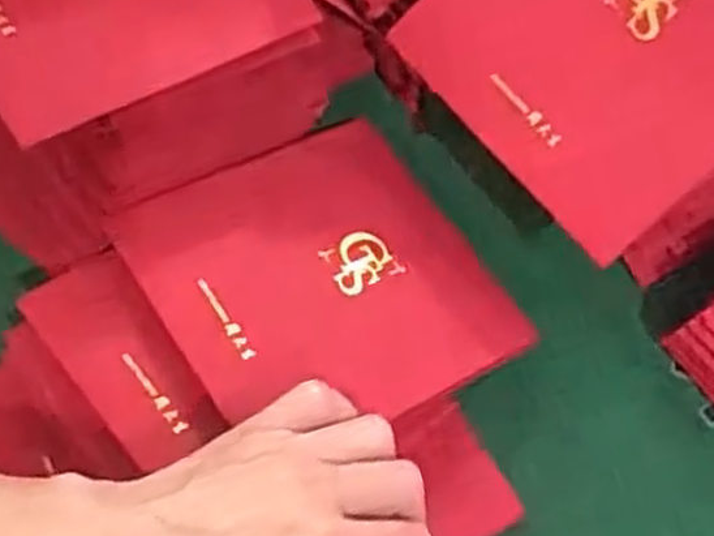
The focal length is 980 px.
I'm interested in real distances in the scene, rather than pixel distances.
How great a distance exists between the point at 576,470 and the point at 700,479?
56 mm

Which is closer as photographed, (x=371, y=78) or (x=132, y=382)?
(x=132, y=382)

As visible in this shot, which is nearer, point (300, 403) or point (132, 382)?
point (300, 403)

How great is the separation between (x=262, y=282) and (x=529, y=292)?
12.4cm

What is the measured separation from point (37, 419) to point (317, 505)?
0.486 feet

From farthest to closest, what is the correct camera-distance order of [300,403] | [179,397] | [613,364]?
[613,364]
[179,397]
[300,403]

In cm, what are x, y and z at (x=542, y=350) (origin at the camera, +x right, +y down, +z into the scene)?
(8.4, 3.8, 44.0)

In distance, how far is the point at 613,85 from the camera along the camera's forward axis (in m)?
0.400

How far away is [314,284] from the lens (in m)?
0.425

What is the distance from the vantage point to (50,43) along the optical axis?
1.323ft

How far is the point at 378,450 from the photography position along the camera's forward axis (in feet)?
1.158

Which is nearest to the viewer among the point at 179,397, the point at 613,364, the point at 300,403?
the point at 300,403

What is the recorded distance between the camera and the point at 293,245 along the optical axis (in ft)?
1.424

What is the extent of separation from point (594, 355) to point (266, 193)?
0.166 metres

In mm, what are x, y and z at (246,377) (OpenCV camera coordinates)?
(-44, 45, 396)

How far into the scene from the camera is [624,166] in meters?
0.395

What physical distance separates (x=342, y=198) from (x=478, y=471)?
13.8cm

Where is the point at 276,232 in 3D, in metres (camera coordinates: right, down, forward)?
(-0.035, -0.015, 0.436)

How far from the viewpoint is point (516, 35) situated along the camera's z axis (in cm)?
41.5

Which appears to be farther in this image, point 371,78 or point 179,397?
point 371,78

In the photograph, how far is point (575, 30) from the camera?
408 mm

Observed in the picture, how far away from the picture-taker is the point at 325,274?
0.428 m

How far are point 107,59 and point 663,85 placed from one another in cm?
22.4
